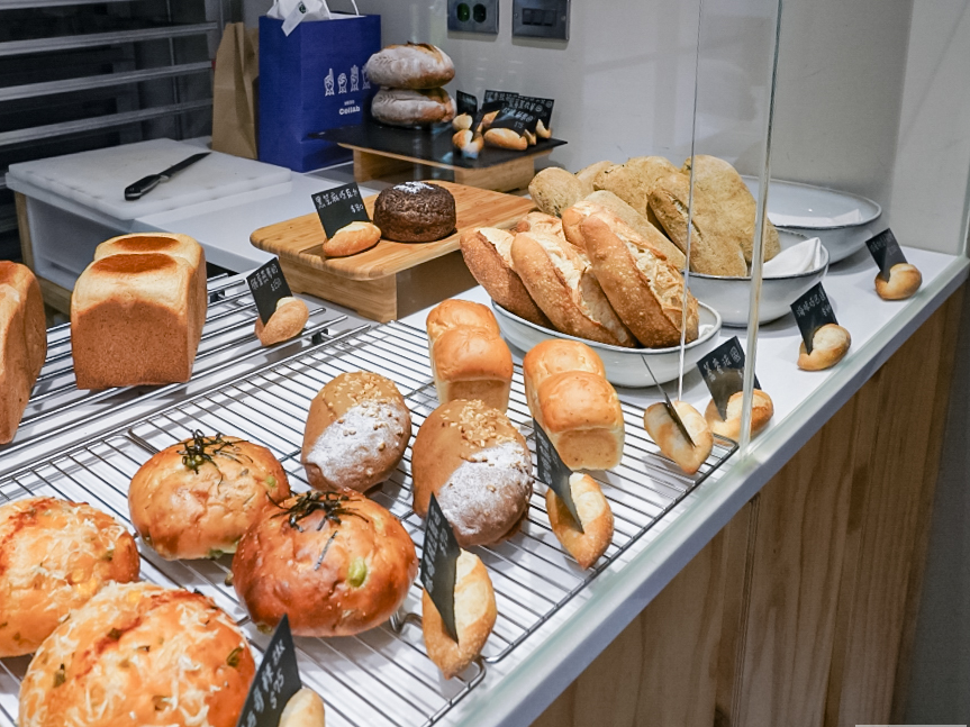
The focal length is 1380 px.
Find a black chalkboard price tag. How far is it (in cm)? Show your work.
Position in the image: (441, 565)
Edge pixels: (433, 493), (454, 641)
Size in pixels = sqrt((454 - 433)^2 + (641 - 493)^2) = 149 px
Real size: about 9.1 cm
Distance from the camera = focal length * real size / size in pixels = 1380 * 9.1 / 149 = 84.3 cm
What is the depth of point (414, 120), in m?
1.882
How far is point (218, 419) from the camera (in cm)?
111.9
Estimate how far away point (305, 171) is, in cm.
205.1
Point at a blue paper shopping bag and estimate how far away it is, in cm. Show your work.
Position in the image: (313, 87)
Edge pixels: (280, 164), (342, 15)
Size in pixels = sqrt((342 - 280)^2 + (164 - 15)^2) = 161 px
Real size: about 23.6 cm
Distance from the camera = focal length * real size / size in pixels = 1380 * 23.6 / 161 = 202.3 cm
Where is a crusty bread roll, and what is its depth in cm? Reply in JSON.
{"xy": [25, 574], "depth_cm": 83.9}
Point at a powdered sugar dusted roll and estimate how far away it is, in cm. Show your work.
Position in the image: (472, 471)
Edge pixels: (449, 402), (497, 539)
Size in pixels = sqrt((497 - 449)^2 + (539 - 402)^2) = 145 px
Real size: about 9.9 cm
Distance from the camera = focal length * real size / size in pixels = 1380 * 9.9 / 145 = 94.2 cm
